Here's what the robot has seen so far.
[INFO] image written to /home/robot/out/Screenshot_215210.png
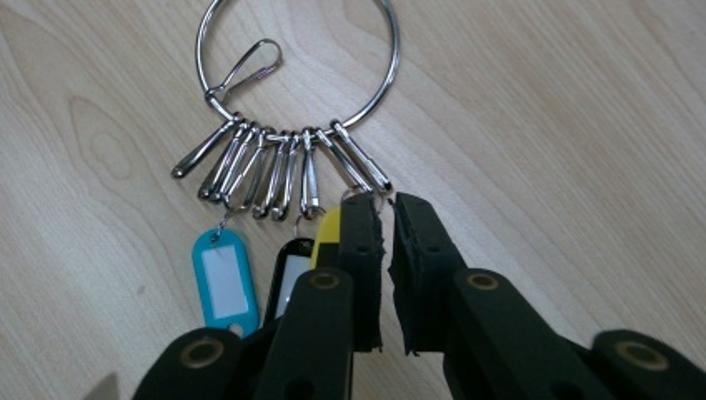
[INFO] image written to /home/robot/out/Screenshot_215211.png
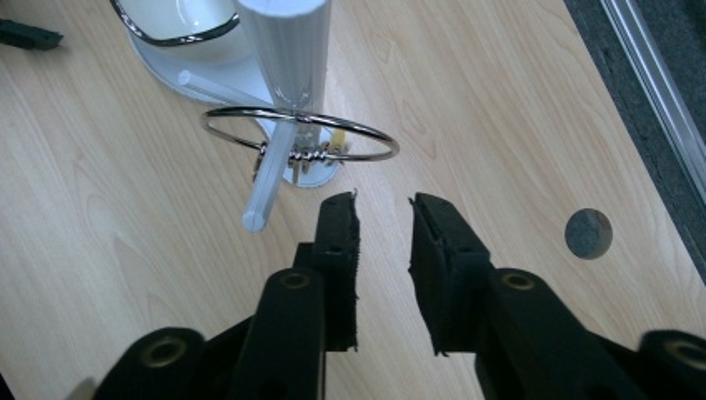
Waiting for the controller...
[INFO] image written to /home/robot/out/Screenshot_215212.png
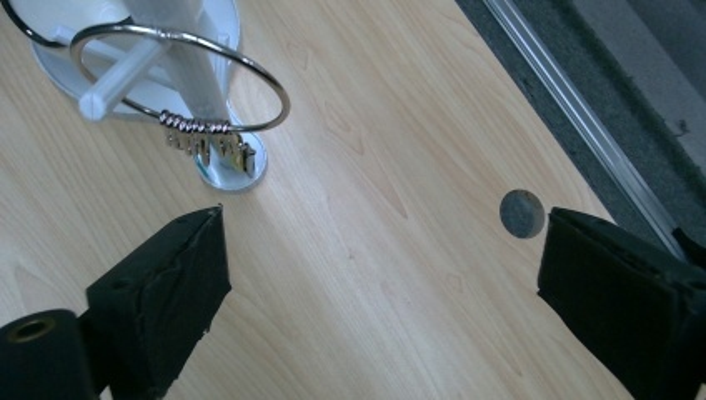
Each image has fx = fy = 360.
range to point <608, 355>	73 mm
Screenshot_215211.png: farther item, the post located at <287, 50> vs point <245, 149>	point <245, 149>
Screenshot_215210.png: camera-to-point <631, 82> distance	157 mm
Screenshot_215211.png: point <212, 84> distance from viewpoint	160 mm
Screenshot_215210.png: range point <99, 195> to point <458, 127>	155 mm
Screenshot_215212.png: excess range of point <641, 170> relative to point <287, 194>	798 mm
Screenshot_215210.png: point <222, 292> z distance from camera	146 mm
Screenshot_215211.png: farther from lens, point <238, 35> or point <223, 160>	point <223, 160>
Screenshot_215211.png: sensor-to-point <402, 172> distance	329 mm
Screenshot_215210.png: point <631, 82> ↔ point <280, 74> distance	154 mm
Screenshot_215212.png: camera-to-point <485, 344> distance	326 mm
